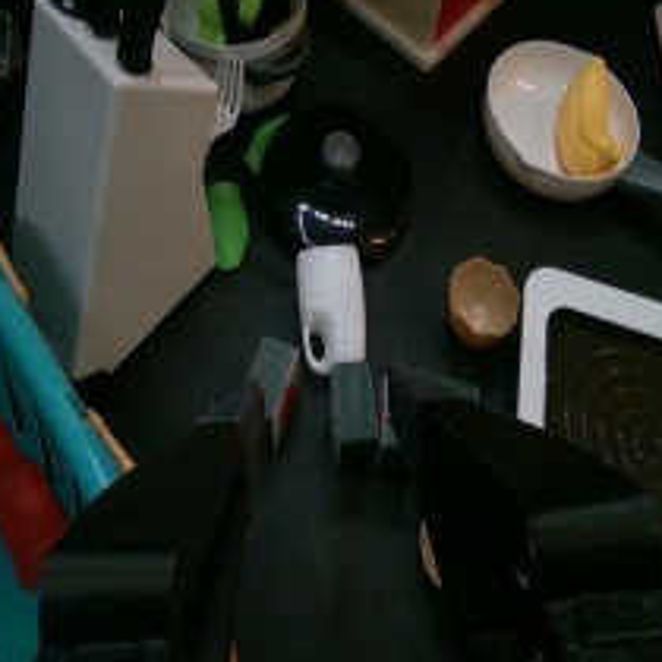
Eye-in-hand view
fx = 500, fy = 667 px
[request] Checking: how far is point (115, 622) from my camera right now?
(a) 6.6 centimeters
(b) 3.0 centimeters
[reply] a
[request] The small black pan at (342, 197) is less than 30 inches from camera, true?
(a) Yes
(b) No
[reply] a
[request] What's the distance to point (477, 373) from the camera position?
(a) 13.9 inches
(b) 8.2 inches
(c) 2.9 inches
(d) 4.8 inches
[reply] a
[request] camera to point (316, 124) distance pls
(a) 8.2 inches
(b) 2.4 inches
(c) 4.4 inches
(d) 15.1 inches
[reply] d
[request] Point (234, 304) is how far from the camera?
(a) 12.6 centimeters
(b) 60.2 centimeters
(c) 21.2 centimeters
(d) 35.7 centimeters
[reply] d
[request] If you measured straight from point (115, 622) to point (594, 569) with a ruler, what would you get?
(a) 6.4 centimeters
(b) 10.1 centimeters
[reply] a
